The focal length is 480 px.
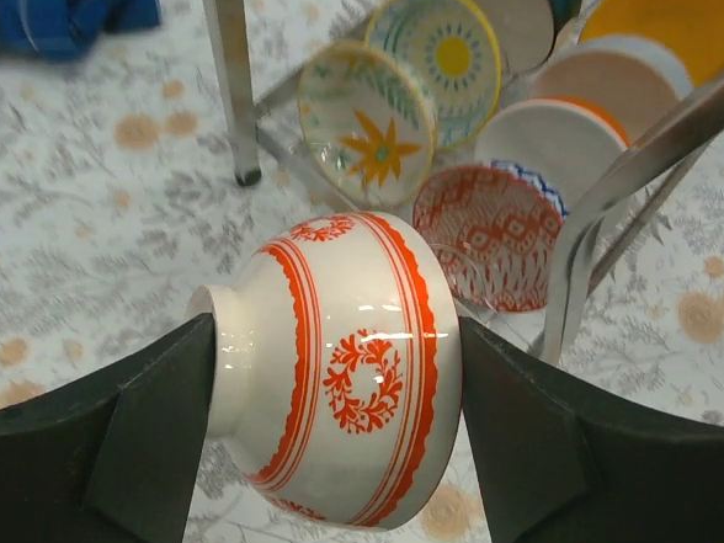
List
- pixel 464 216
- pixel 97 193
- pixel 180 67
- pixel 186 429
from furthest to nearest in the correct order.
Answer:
pixel 180 67 → pixel 97 193 → pixel 464 216 → pixel 186 429

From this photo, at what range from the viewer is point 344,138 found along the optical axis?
396mm

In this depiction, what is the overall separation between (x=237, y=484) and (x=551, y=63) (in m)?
0.39

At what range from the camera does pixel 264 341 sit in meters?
0.13

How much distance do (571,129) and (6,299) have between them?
437mm

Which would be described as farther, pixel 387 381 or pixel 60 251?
pixel 60 251

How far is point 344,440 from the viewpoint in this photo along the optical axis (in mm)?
127

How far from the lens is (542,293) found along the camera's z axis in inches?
13.34

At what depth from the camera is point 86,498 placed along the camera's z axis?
0.07 metres

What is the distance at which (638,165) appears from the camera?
14.3cm

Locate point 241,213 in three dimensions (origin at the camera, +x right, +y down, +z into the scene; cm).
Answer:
(-10.4, -5.0, 41.5)

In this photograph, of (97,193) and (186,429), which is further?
(97,193)

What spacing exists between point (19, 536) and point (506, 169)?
0.29m

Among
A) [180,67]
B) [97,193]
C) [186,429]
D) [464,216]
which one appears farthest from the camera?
[180,67]

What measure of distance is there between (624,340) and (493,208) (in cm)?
17.9

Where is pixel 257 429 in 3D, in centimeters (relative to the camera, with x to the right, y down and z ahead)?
(-2.9, 4.4, 13.3)

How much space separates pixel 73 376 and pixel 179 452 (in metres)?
0.31

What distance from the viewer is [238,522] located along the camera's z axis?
0.34m

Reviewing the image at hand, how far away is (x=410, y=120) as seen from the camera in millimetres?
365

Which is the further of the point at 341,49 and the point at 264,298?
the point at 341,49

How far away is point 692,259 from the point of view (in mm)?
462

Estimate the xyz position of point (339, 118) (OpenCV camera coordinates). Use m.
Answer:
(-0.019, -0.123, 0.388)

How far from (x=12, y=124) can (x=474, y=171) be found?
40.1 cm
